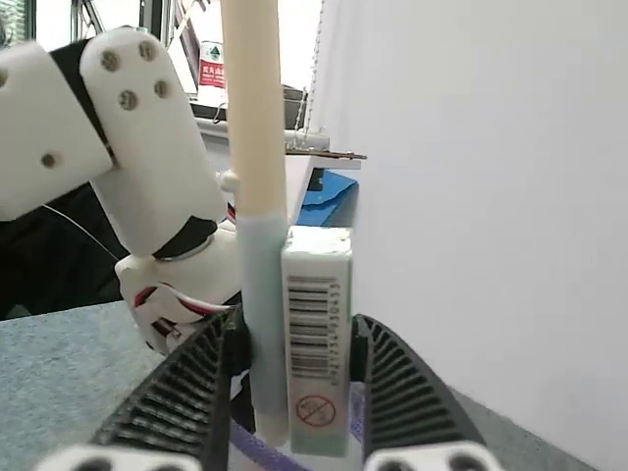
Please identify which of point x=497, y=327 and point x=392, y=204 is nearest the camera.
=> point x=497, y=327
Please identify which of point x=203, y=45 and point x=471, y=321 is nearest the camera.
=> point x=471, y=321
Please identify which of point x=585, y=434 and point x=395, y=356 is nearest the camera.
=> point x=395, y=356
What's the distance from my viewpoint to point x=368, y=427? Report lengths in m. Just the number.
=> 0.086
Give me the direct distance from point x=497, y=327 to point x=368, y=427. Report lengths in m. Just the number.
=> 0.463
